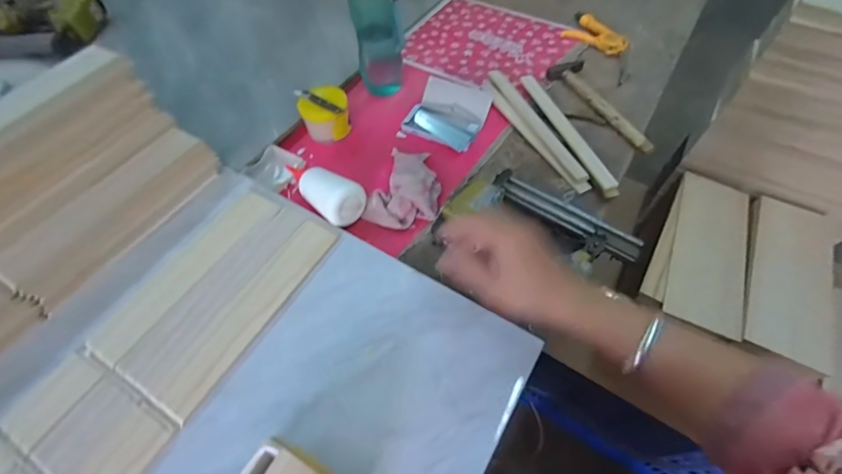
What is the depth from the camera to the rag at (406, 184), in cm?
57.6
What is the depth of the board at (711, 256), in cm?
59.8
